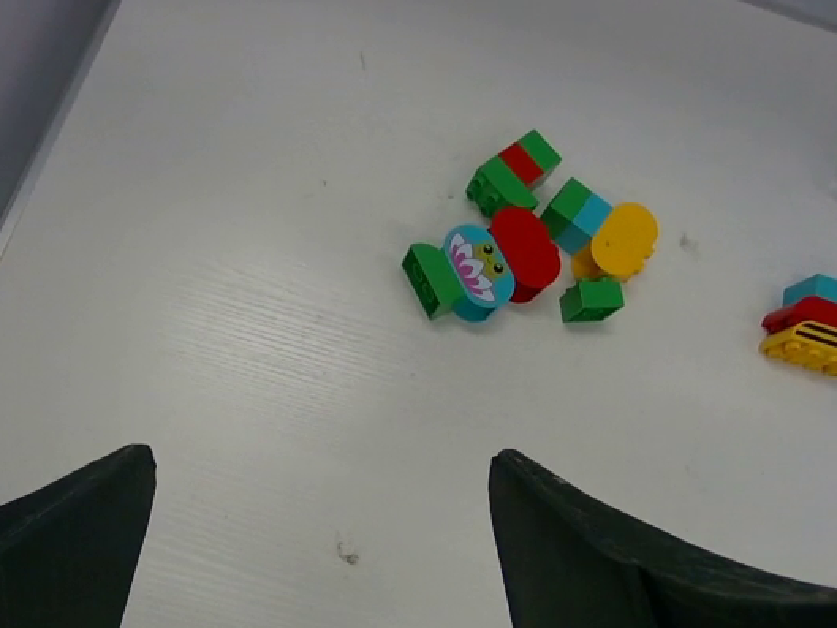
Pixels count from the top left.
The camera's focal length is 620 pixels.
Width of the green brick at pixel (594, 299) please. (Unit: millimeters) Format: JSON
Answer: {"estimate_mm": 42}
